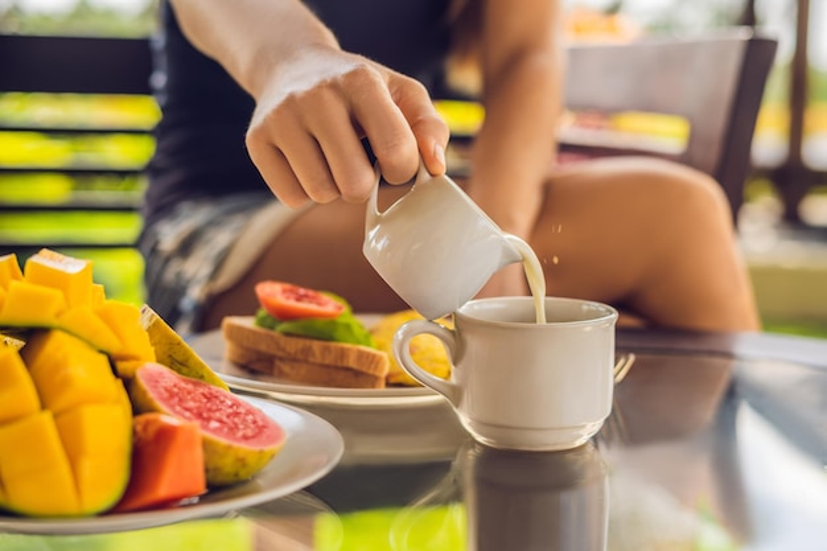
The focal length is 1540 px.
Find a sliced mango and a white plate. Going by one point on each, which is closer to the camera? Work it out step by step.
Sliced mango: pixel (97, 451), depth: about 74.8 cm
White plate: pixel (305, 391), depth: about 98.8 cm
Compare the depths: 74.8 < 98.8
Closer to the camera: sliced mango
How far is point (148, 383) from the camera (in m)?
0.80
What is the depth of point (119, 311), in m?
0.80
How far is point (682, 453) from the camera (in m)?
0.93
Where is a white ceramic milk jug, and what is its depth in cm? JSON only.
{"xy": [435, 245], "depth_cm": 88.3}
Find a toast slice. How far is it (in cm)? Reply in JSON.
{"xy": [303, 357], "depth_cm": 106.0}
